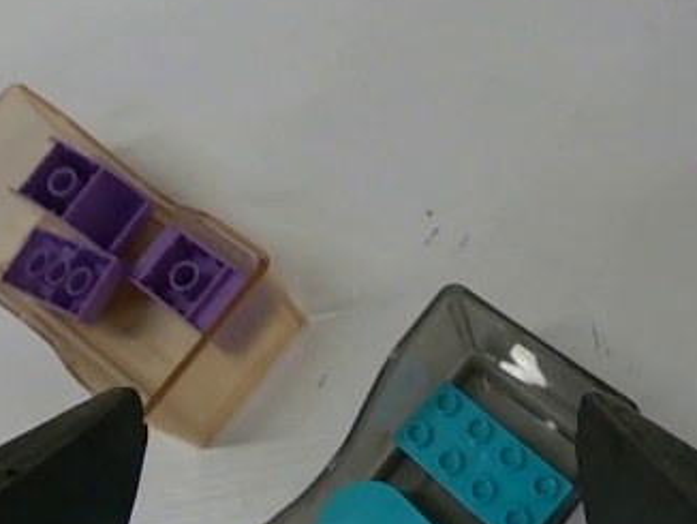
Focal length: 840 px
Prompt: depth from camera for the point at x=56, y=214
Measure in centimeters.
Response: Roughly 37.3 centimeters from the viewpoint.

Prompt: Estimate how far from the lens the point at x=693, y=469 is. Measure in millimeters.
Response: Close to 102 millimeters.

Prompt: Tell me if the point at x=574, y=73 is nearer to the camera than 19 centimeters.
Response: no

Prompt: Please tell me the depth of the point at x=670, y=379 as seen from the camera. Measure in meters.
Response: Approximately 0.323 meters.

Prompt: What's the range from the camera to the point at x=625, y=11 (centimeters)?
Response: Its depth is about 39.7 centimeters.

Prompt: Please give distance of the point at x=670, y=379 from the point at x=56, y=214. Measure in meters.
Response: Straight line: 0.267 meters.

